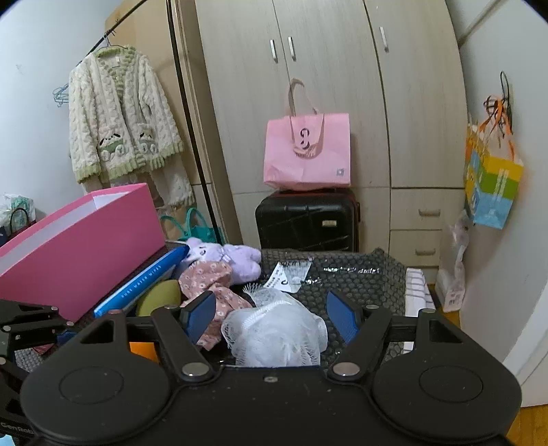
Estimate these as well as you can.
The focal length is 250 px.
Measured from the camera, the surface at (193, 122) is 46.2 inches away.
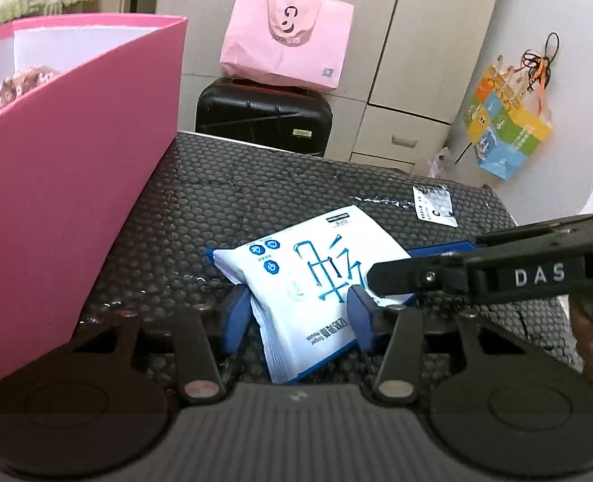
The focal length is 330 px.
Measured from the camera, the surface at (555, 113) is 22.6 inches away.
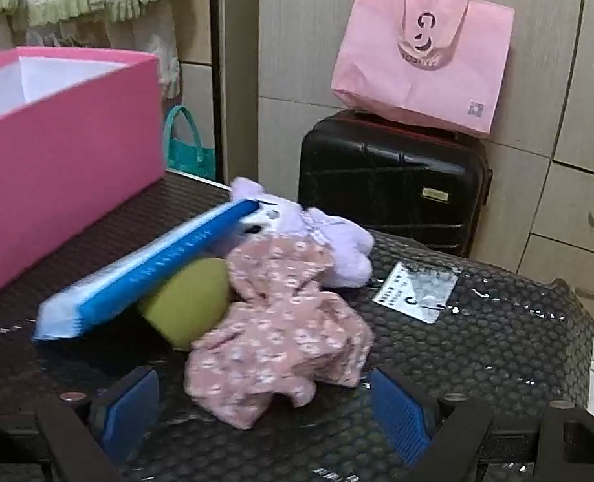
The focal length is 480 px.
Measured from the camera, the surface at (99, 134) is 12.9 inches away.
